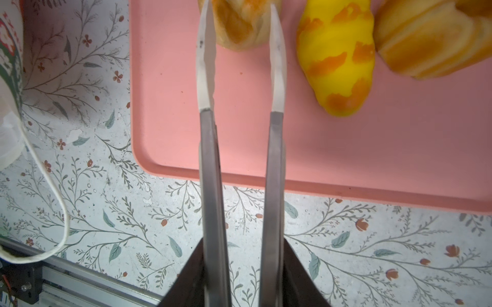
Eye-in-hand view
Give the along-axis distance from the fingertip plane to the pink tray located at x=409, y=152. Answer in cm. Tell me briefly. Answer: 8.0 cm forward.
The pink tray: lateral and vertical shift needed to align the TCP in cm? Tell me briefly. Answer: Move the gripper 15.8 cm right and 1.2 cm up.
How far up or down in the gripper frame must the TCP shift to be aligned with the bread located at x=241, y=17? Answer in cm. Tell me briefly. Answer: It's 11.5 cm up.
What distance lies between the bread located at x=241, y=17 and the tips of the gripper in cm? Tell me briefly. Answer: About 16.2 cm from the bread located at x=241, y=17.
